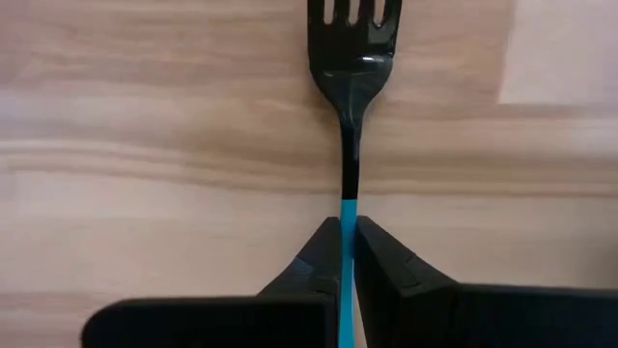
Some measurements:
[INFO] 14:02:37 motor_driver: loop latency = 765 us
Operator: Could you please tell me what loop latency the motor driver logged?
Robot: The motor driver logged a loop latency of 765 us.
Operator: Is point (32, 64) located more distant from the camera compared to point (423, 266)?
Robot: Yes.
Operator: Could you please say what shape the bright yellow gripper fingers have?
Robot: The gripper fingers are actually black, not bright yellow, and they taper towards their tips.
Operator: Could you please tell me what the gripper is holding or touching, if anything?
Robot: The blue handle of a fork
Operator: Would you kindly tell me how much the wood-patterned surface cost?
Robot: Can't tell from the photo
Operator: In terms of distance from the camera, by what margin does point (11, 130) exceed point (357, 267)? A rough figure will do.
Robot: Behind point (357, 267), at a greater camera distance, sits point (11, 130), by 0.02 m.
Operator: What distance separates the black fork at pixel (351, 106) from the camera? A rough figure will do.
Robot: The camera's distance to the black fork at pixel (351, 106) comes out to 0.10 m.
